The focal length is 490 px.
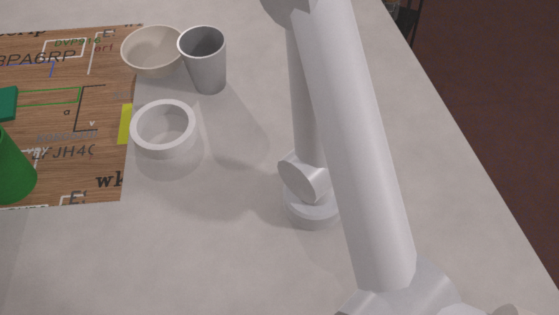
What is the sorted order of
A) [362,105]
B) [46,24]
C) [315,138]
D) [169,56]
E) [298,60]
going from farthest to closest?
[46,24] → [169,56] → [315,138] → [298,60] → [362,105]

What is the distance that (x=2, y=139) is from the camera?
24.11 inches

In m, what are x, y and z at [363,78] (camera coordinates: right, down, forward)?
(0.062, -0.058, 0.362)

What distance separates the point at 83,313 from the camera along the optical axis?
0.58 meters

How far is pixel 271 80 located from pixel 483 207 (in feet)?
1.21

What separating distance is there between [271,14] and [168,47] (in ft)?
1.53

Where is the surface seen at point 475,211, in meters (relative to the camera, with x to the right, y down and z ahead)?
(0.255, 0.070, 0.642)

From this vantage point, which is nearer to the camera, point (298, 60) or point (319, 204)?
point (298, 60)

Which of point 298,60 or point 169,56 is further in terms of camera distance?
point 169,56

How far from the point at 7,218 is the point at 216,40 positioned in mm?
385

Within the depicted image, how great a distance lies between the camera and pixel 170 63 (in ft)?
2.48

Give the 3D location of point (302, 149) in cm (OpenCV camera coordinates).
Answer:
(2.5, -0.8, 53.2)

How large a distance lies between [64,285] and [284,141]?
1.132ft

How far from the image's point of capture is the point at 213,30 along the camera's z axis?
2.433 ft

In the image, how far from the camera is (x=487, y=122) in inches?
74.93

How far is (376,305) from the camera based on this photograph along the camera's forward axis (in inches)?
13.32

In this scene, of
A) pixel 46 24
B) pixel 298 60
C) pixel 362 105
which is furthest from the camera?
pixel 46 24

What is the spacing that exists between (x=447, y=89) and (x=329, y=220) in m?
1.57

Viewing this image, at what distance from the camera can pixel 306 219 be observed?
61.0 cm

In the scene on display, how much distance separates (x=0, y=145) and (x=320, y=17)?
18.03 inches

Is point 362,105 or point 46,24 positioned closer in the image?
point 362,105

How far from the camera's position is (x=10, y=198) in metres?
0.66

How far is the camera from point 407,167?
68.6 cm
